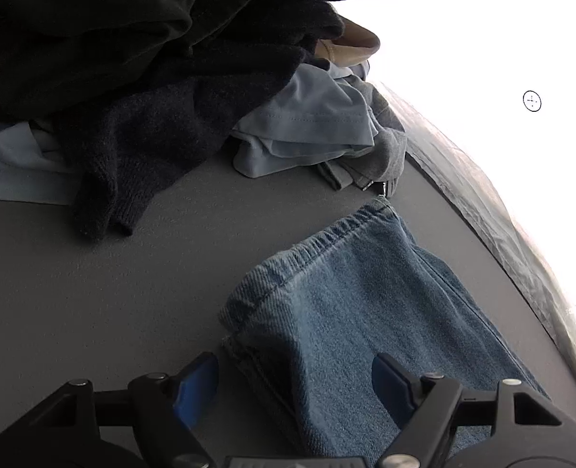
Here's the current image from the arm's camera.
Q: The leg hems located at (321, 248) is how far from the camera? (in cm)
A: 20.5 centimetres
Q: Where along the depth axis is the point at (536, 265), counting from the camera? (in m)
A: 0.424 metres
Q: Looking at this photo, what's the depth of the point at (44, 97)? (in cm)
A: 15.2 centimetres
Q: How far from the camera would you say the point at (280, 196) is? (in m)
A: 0.272 metres
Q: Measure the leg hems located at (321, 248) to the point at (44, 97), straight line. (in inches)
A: 7.2 inches
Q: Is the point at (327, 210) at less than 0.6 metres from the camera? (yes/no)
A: Yes
